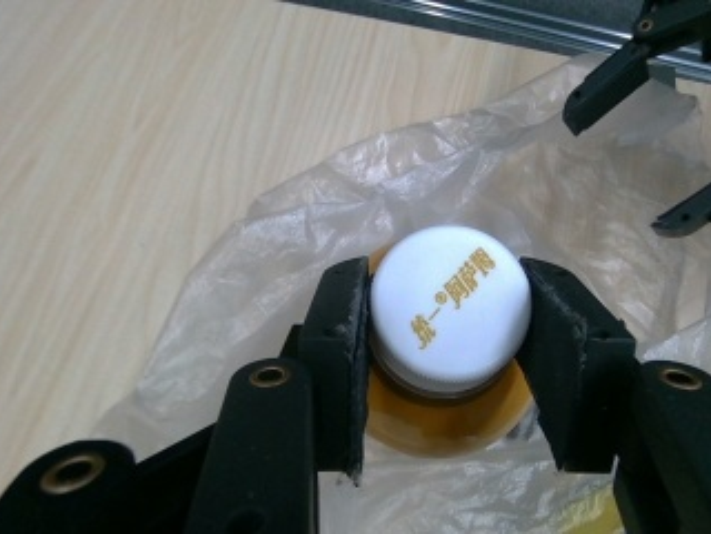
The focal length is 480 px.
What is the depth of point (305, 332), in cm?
7.7
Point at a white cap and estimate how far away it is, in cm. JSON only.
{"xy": [449, 305], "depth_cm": 9.2}
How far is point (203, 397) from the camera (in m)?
0.208
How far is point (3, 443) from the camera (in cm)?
25.6
